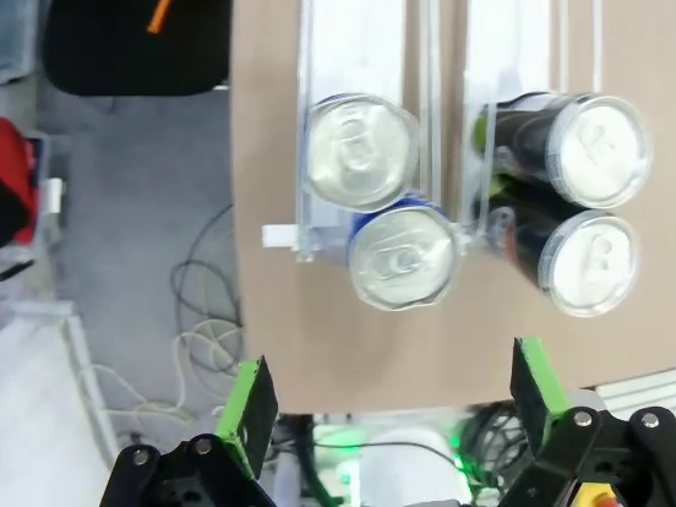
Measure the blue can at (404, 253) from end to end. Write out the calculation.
Actual size ≈ 5.1 cm
Edges: (349, 267), (457, 240)
Size in pixels = √((457 - 349)² + (267 - 240)²) = 111 px
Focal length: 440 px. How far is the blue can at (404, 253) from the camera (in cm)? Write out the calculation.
Distance = focal length × actual size / size in pixels = 440 × 5.1 / 111 = 20.2 cm
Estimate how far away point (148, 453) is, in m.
0.085
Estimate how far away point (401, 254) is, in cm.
19.9
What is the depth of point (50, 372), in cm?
115.6
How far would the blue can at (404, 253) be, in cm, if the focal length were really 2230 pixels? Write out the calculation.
Distance = focal length × actual size / size in pixels = 2230 × 5.1 / 111 = 102.5 cm
